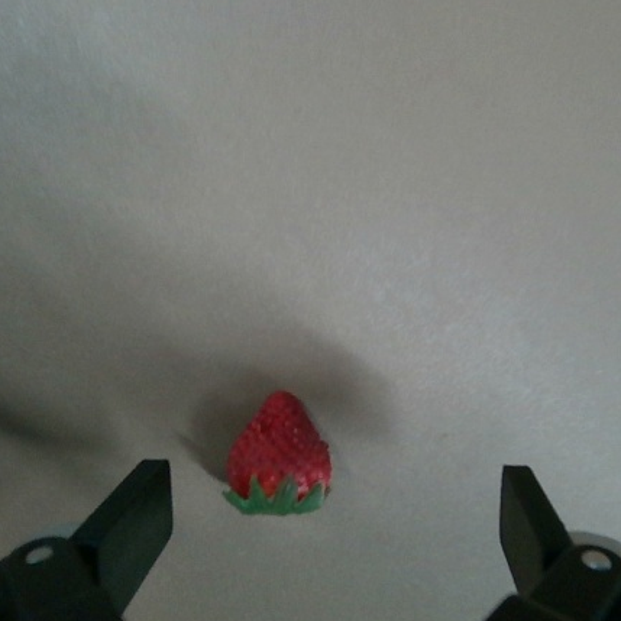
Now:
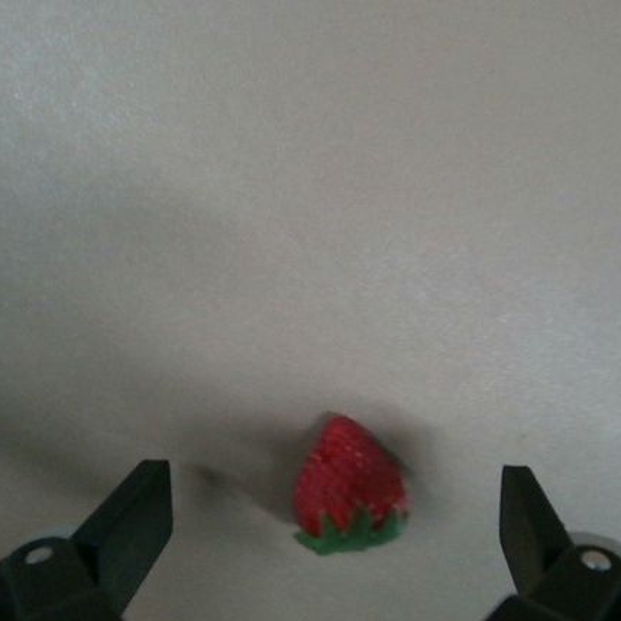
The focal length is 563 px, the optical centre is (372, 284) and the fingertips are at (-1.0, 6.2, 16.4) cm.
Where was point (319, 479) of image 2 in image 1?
[255, 447]
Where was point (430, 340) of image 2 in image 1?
[379, 336]
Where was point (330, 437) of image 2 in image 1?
[271, 410]
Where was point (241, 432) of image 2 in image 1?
[190, 391]
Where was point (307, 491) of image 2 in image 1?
[243, 456]
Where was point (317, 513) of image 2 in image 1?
[249, 477]
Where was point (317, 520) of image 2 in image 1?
[248, 483]
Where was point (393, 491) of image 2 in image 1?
[321, 468]
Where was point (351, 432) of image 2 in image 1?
[291, 407]
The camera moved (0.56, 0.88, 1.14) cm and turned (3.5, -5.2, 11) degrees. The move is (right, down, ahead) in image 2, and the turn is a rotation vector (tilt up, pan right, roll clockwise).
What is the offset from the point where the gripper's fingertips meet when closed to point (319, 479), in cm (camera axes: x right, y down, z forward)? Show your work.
Same point in image 1: (255, 447)
Lens distortion: small
Without the rotation = (255, 447) rotated by (-3.5, 5.2, -11) degrees = (342, 497)
Disparity in x = 342 − 319 = 23 px
Pixels from centre = 342 − 372 = -30 px
Depth = (focal length × move right − pixels from centre × move ahead) / disparity = (563 × 0.56 − (-30) × 1.14) / 23 = (315.28 − (-34.2)) / 23 = 349.48 / 23 = 15.2 cm
Right of the camera = (x − centre x) × depth / focal length = (319 − 372) × 15.2 / 563 = -1.4 cm
Down from the camera = (y − centre y) × depth / focal length = (479 − 284) × 15.2 / 563 = 5.3 cm
From the fingertips = (right, down, depth) − fingertips = (-1.4, 5.3, 15.2) − (-1.0, 6.2, 16.4) = (-0.4, -0.9, -1.2) cm
Would closing now pinch that exact spot? maybe
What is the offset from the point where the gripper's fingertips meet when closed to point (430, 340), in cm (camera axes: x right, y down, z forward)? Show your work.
Same point in image 1: (379, 336)
Lens distortion: small
Without the rotation = (379, 336) rotated by (-3.5, 5.2, -11) degrees = (444, 364)
Disparity in y = 364 − 340 = 24 px
Pixels from centre = 364 − 284 = 80 px
Depth = (focal length × move down − pixels from centre × move ahead) / disparity = (563 × 0.88 − 80 × 1.14) / 24 = (495.44 − 91.2) / 24 = 404.24 / 24 = 16.8 cm
Right of the camera = (x − centre x) × depth / focal length = (430 − 372) × 16.8 / 563 = 1.7 cm
Down from the camera = (y − centre y) × depth / focal length = (340 − 284) × 16.8 / 563 = 1.7 cm
From the fingertips = (right, down, depth) − fingertips = (1.7, 1.7, 16.8) − (-1.0, 6.2, 16.4) = (2.7, -4.5, 0.4) cm
Would closing now pinch that exact spot? no
